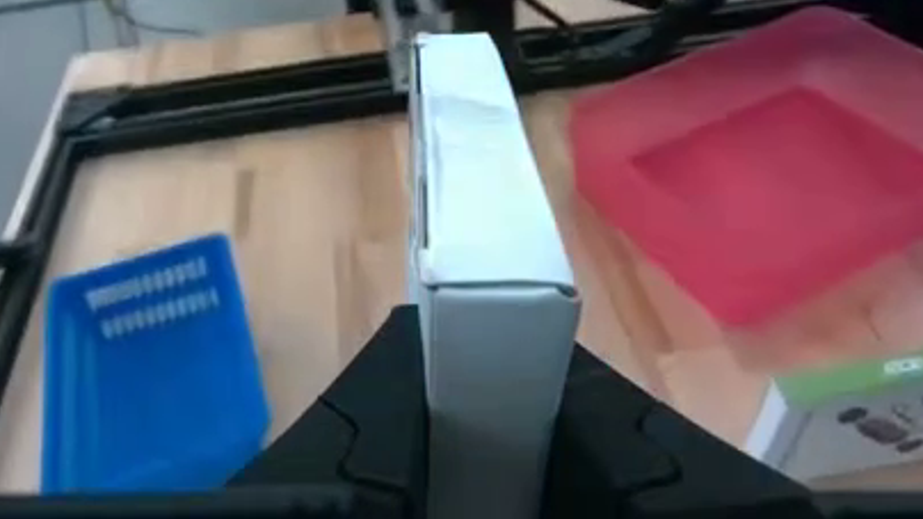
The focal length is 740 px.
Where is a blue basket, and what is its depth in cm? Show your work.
Pixel: (154, 387)
Opposite edges: (46, 363), (257, 363)
Size in pixels = 257 − 46 = 211 px
Actual size ≈ 12.1 cm
Depth = focal length × actual size ÷ size in pixels = 740 × 12.1 ÷ 211 = 42.4 cm
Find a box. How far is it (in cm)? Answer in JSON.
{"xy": [896, 410], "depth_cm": 34.7}
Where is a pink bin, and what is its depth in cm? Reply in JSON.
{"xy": [805, 147], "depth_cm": 56.7}
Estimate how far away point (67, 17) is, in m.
2.793
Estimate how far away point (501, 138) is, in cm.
10.0
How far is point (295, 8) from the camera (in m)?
2.613
